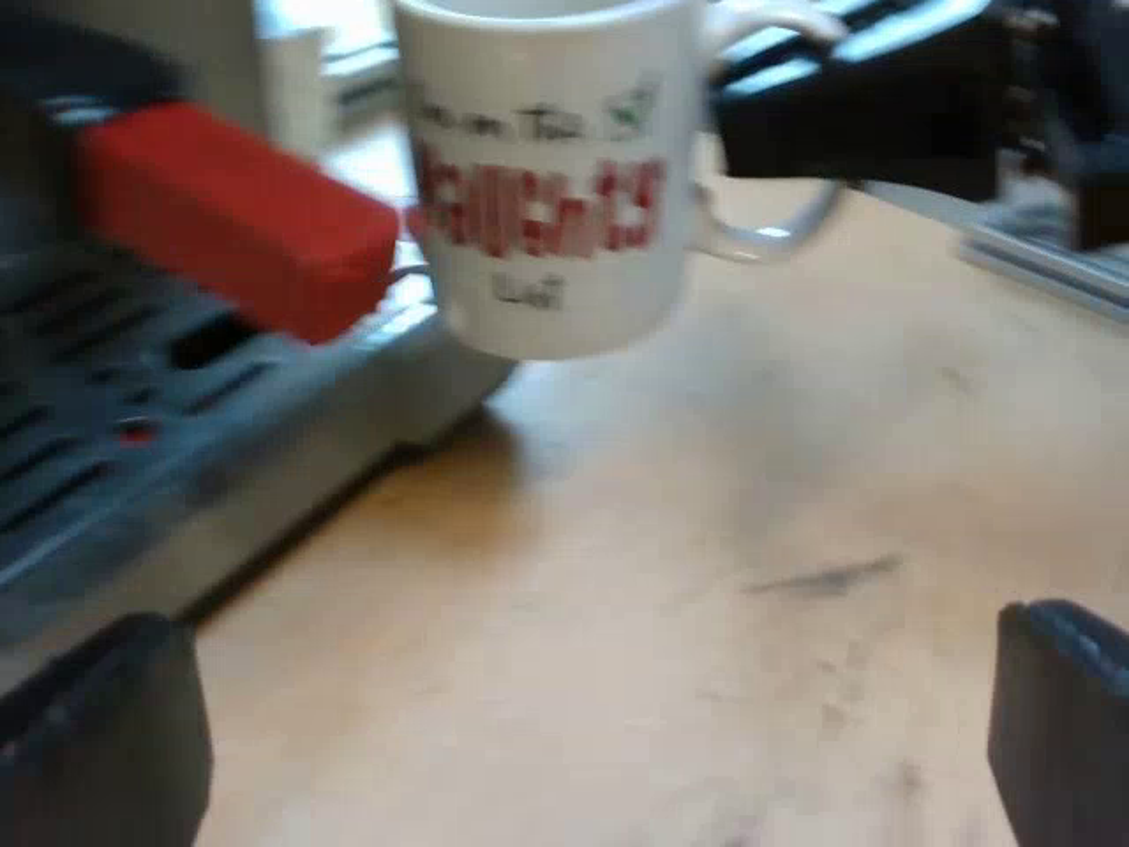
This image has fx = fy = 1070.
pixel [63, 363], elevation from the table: 2.3 in
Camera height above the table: 10.5 in
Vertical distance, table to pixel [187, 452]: 2.2 in
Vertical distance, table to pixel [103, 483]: 2.2 in
